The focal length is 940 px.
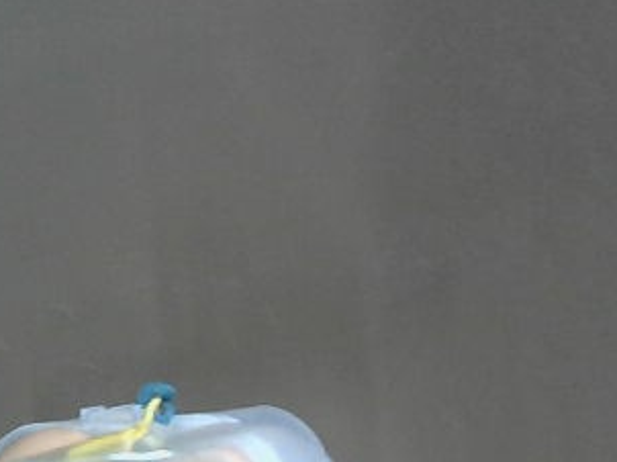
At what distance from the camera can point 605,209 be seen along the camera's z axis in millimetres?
244

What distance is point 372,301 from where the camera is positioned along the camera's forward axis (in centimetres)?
27.2

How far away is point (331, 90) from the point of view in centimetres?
28.0

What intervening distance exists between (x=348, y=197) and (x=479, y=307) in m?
0.050

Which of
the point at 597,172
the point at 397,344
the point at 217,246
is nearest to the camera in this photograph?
the point at 597,172

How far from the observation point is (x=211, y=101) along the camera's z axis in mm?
299

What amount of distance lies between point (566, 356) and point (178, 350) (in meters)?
0.123

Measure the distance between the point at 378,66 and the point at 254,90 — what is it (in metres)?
0.041

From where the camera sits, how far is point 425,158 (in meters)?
0.267

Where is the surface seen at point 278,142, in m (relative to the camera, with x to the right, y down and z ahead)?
(-0.009, -0.027, 0.288)

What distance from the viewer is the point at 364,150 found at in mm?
275

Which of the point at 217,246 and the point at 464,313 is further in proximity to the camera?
the point at 217,246

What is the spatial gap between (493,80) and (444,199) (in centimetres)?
3.5

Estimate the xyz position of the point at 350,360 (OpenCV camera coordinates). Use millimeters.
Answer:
(12, 38, 274)

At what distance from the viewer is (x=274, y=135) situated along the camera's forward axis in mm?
289

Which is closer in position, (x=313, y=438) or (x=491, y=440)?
(x=491, y=440)

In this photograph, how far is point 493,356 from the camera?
25.6cm

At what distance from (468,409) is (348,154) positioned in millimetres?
81

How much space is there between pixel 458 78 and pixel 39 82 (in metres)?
0.149

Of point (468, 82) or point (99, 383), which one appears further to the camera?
point (99, 383)

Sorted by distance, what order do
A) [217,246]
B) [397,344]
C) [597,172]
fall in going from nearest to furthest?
[597,172]
[397,344]
[217,246]

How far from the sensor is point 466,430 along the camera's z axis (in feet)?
0.846

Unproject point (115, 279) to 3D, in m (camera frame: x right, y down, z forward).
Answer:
(-0.064, 0.016, 0.313)
